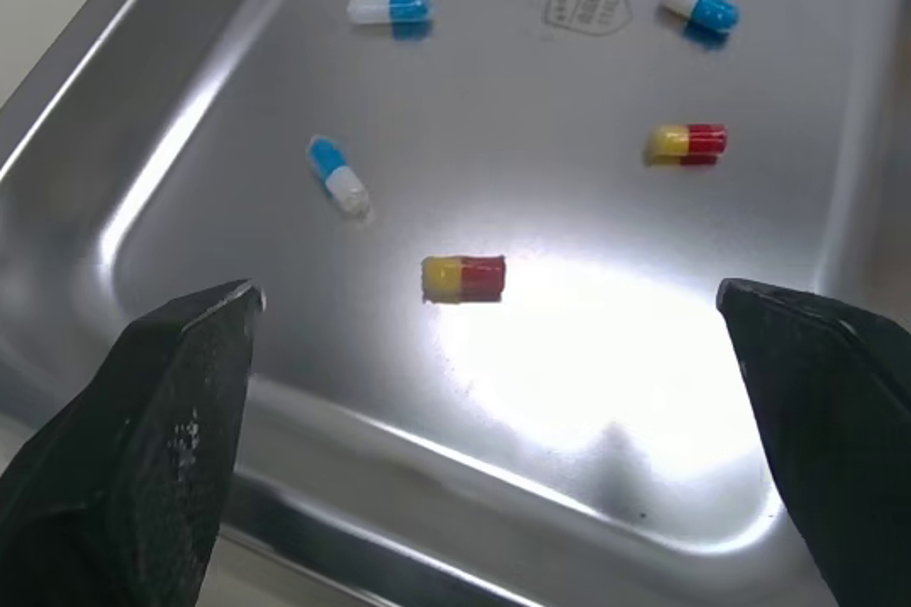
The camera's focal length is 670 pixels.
<question>Guess the length of the red-yellow capsule at x=462, y=277. Give it in centimeters. A rough figure will do. Digits only.</question>
<answer>2</answer>
<question>Please determine how far apart the red-yellow capsule at x=462, y=277 and the blue-white capsule at x=340, y=172 are. Give it in centimeters. A rough figure will do. Digits only.</question>
<answer>4</answer>
